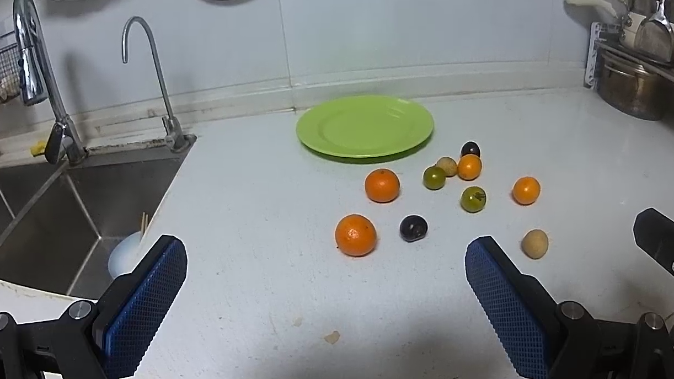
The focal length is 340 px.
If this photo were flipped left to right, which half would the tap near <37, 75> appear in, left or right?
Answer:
Right.
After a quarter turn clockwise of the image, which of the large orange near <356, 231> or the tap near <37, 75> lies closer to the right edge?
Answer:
The tap.
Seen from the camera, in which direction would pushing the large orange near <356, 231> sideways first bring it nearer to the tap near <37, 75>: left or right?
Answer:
Left.
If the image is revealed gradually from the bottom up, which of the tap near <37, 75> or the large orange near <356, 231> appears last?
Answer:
The tap.
